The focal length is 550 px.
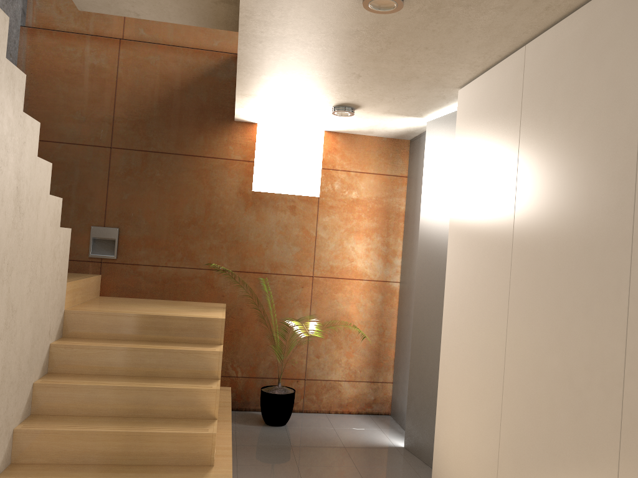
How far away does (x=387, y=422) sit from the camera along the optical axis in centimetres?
482

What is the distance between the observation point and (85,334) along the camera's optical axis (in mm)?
3669

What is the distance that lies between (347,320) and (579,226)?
3.01 m

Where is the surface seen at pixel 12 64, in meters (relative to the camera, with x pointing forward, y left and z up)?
(2.52, 1.40, 0.80)

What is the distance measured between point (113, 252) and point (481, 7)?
352 centimetres

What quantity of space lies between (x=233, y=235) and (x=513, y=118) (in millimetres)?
2747

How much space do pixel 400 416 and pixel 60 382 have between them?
2.77 metres

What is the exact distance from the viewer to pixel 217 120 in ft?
15.8

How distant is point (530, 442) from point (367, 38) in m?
2.05

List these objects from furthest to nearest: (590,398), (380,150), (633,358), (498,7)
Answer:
(380,150) → (498,7) → (590,398) → (633,358)

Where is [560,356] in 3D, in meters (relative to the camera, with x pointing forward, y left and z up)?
(2.22, -0.97, -0.47)

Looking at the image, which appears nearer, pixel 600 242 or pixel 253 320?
pixel 600 242

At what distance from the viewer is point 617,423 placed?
1875 millimetres

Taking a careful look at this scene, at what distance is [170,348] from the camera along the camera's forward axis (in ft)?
11.6

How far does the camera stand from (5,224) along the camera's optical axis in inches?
102

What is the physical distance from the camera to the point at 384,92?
3.68 meters

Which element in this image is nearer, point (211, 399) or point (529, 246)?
point (529, 246)

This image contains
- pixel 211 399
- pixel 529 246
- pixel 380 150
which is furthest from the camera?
pixel 380 150

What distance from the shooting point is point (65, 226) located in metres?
4.60

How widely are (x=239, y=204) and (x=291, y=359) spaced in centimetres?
144

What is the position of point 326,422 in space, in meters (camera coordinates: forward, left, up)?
(4.67, -0.06, -1.55)

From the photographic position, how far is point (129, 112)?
4.70m

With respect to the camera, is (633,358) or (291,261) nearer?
(633,358)
